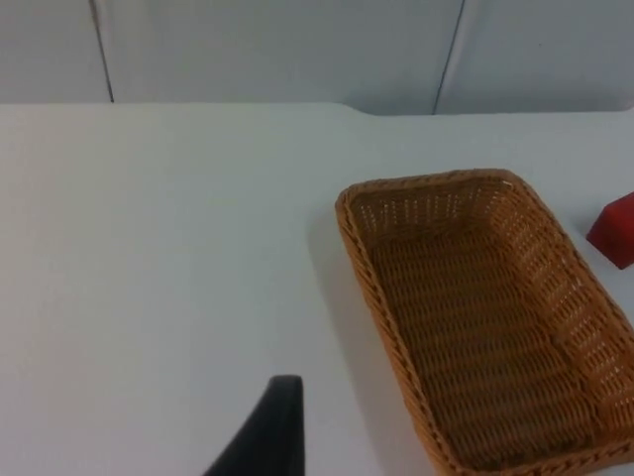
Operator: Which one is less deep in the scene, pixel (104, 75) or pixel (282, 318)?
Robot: Pixel (282, 318)
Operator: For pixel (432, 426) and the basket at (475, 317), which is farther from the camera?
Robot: The basket at (475, 317)
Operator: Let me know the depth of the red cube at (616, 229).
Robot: 59.9 centimetres
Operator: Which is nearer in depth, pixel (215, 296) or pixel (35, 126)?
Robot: Pixel (215, 296)
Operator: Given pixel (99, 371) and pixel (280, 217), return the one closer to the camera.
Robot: Pixel (99, 371)
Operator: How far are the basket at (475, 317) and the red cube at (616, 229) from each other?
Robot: 18.1 centimetres
